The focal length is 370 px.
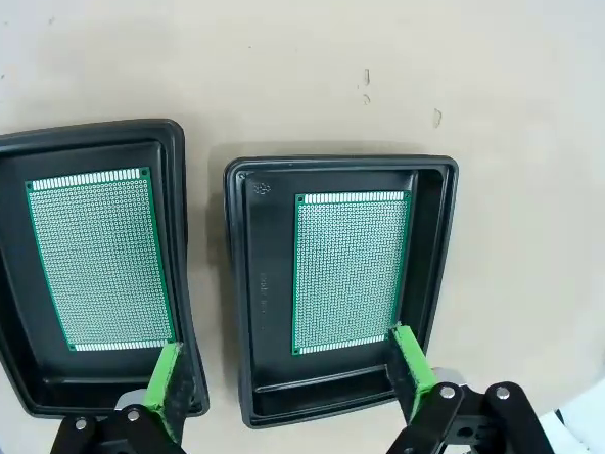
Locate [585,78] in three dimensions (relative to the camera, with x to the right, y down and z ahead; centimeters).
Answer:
(27.0, -14.3, 25.8)

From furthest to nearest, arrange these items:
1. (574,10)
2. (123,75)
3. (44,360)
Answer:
(574,10), (44,360), (123,75)

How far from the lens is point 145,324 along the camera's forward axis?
21.7 cm

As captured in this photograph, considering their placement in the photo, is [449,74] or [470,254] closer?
[449,74]

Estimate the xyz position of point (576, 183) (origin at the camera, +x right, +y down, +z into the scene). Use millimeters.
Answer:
(272, -44, 294)

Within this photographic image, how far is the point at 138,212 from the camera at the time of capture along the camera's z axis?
0.195 m

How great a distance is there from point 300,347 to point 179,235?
0.431 feet

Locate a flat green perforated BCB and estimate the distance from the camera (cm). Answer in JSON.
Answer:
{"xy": [348, 272], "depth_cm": 24.8}

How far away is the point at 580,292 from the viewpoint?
0.358 m

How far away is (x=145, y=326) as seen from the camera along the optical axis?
21.8 cm

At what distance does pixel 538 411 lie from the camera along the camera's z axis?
43.5cm

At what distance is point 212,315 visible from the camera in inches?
9.08

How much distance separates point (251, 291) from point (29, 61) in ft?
0.647

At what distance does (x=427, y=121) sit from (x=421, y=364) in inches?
6.69

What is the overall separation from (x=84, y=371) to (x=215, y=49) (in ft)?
0.749

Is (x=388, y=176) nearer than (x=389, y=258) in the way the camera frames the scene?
Yes

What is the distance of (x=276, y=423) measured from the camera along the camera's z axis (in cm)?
24.0

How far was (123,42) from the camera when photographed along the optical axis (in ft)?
0.539
